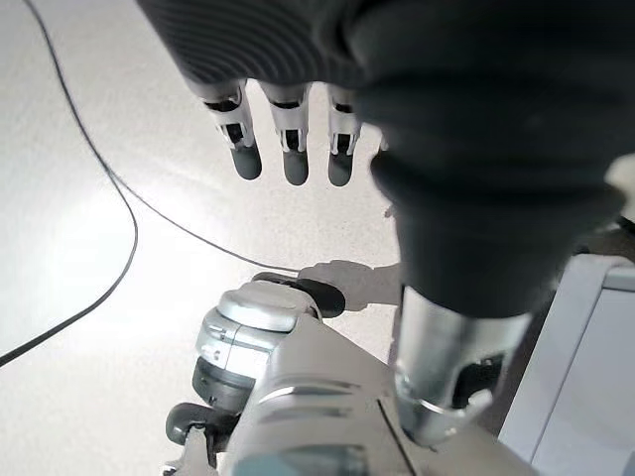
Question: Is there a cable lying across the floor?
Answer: Yes, a thin dark cable runs across the floor.

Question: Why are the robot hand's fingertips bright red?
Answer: They're not red; they're dark grey.

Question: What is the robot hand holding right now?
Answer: Nothing that can be seen.

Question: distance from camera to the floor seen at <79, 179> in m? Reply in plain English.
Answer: Along the camera's viewing axis, the floor seen at <79, 179> is 0.595 metres out.

